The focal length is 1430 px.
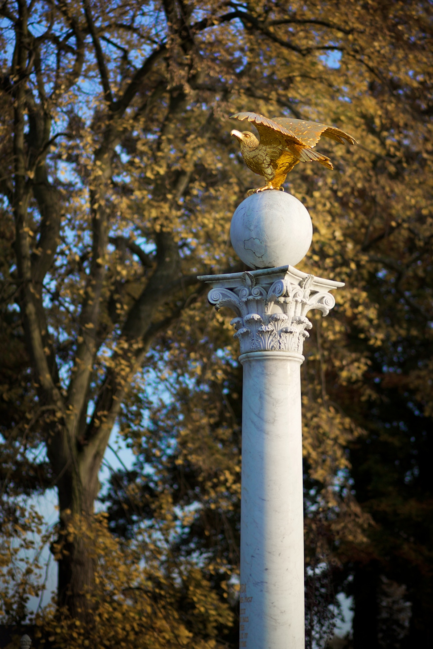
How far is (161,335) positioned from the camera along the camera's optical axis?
2783 cm

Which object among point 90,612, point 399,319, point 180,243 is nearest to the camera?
point 90,612

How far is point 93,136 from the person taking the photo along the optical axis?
73.6 feet

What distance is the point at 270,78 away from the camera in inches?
1046

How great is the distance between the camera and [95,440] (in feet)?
68.5

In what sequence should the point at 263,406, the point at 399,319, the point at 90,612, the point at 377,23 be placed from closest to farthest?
the point at 263,406 → the point at 90,612 → the point at 377,23 → the point at 399,319

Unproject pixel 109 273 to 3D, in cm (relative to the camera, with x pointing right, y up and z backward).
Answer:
(-196, 93, -2627)

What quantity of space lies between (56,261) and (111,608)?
7.04 meters

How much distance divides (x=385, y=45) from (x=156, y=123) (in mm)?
5569

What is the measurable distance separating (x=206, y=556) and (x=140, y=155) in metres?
14.4

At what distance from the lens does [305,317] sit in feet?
34.4

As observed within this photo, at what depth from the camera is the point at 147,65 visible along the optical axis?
866 inches

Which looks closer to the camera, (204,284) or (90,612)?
(90,612)

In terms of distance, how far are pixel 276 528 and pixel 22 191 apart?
11.9 metres

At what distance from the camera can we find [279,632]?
921cm

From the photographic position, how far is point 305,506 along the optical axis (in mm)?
34062

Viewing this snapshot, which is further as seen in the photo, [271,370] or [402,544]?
[402,544]

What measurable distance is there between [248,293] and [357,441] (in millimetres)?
27400

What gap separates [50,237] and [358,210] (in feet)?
40.2

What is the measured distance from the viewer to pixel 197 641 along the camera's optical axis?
18844 mm

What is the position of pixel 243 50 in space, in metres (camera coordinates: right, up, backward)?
(0.49, 5.02, -26.27)

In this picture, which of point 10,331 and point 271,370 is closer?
point 271,370

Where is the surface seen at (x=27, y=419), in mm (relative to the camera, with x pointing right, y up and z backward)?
(-3075, -1554, -23391)
